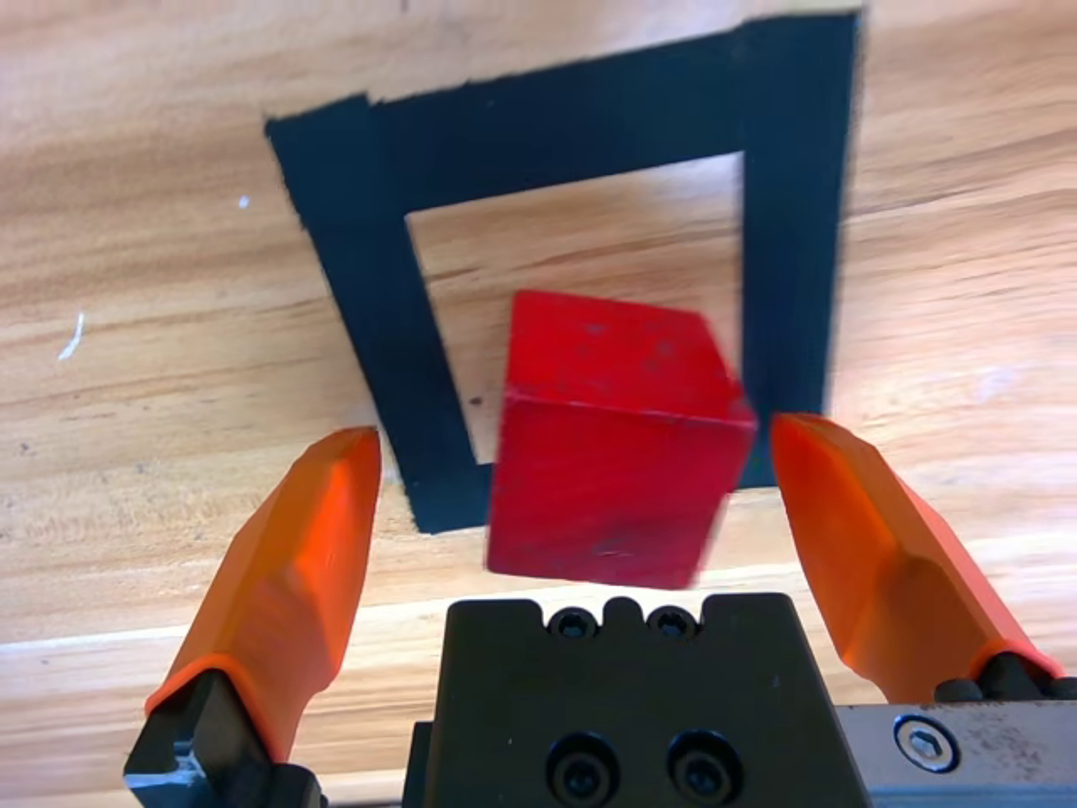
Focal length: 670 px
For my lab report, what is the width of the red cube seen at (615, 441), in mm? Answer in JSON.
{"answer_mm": 40}
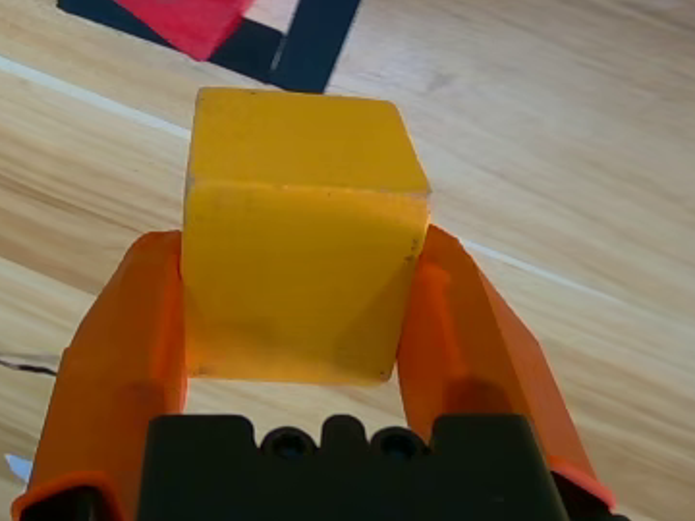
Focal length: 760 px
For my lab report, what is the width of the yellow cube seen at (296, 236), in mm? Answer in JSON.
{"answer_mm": 39}
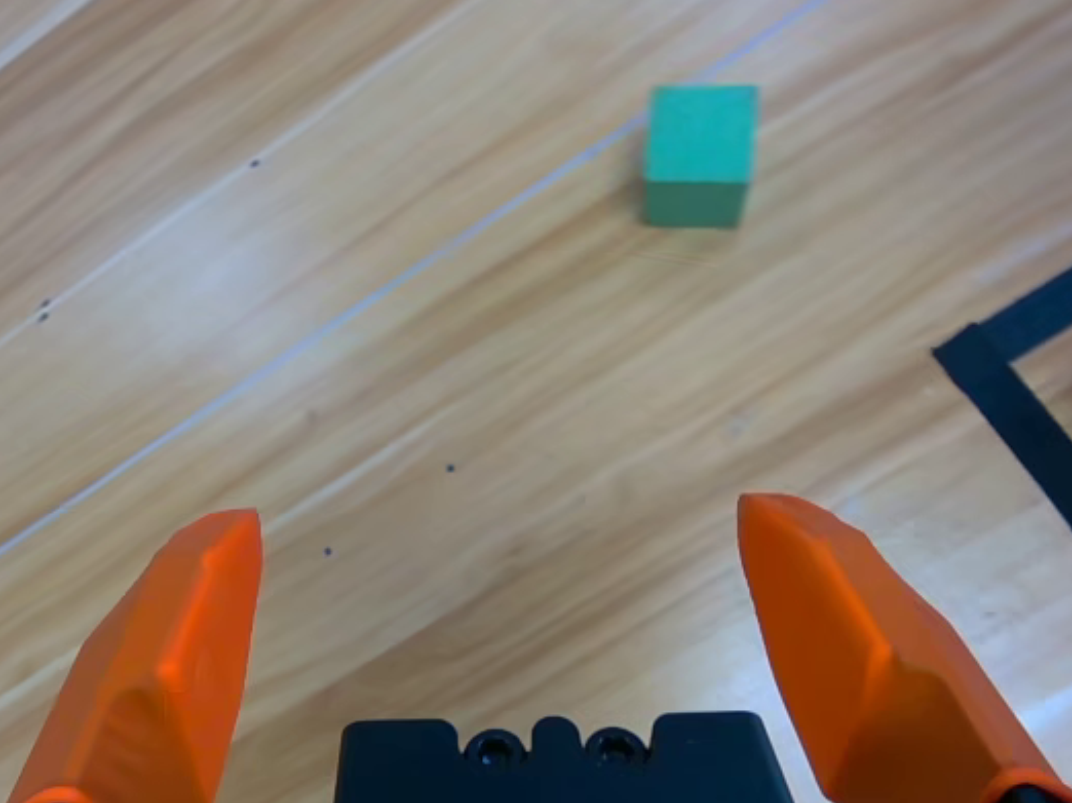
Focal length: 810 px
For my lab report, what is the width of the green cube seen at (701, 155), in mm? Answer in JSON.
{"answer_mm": 41}
